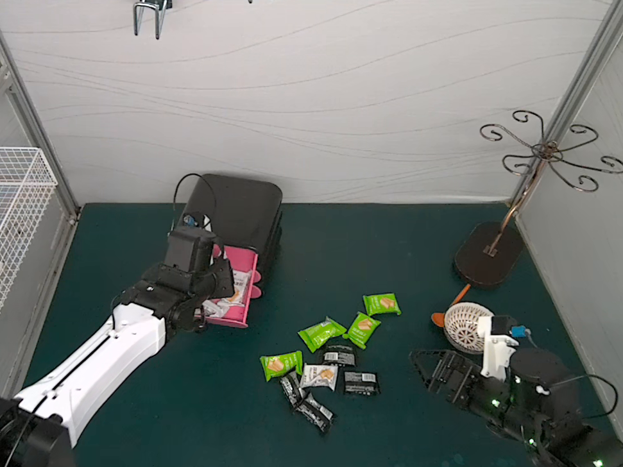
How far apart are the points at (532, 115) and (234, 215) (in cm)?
64.5
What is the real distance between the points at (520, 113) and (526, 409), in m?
0.641
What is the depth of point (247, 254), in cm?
94.0
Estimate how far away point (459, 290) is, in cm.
107.1
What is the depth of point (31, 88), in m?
1.009
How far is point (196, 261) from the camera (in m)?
0.662
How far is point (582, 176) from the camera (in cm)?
82.0
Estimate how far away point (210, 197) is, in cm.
103.5
